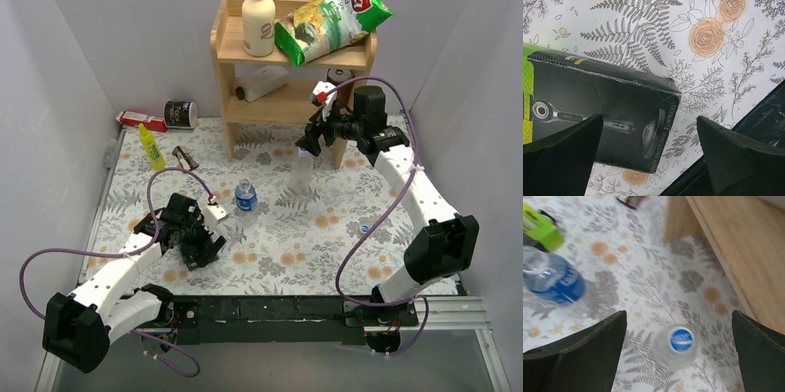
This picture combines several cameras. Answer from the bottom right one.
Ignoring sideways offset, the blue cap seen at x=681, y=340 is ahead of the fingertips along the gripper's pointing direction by 1.9 cm.
